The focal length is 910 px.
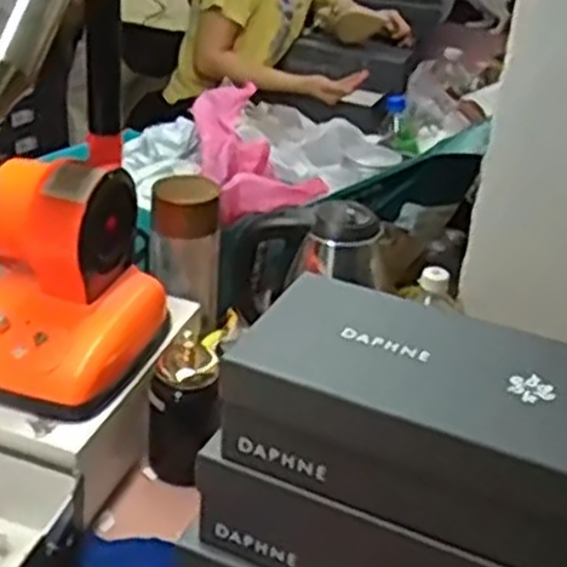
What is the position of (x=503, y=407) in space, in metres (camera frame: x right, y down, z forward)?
(0.160, 0.090, 0.677)

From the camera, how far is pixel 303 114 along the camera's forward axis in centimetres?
186.2

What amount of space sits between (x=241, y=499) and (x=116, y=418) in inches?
10.04

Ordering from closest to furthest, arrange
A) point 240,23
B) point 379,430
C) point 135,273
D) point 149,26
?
point 379,430
point 135,273
point 240,23
point 149,26

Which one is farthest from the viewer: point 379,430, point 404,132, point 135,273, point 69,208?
point 404,132

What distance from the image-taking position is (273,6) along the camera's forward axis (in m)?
1.863

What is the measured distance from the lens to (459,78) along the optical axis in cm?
204.2

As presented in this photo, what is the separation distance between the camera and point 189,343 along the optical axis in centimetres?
93.3

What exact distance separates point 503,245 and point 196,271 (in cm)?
36.7

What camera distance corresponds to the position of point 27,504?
916 mm

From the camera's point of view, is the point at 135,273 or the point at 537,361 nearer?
the point at 537,361

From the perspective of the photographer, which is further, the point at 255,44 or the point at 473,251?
the point at 255,44

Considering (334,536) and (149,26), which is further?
(149,26)

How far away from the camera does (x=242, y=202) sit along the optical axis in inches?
46.49

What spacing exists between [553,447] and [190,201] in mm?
552

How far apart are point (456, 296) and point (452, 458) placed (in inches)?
18.97

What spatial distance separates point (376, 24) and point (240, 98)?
86.0cm

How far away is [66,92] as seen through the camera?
9.097 ft

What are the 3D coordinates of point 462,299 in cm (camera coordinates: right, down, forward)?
(21.3, 1.9, 110.1)

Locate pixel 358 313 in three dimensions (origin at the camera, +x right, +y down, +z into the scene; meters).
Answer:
(0.062, 0.024, 0.765)

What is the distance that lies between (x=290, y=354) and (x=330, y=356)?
1.95 inches

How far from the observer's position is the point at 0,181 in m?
0.902

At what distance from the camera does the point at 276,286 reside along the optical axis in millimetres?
1180
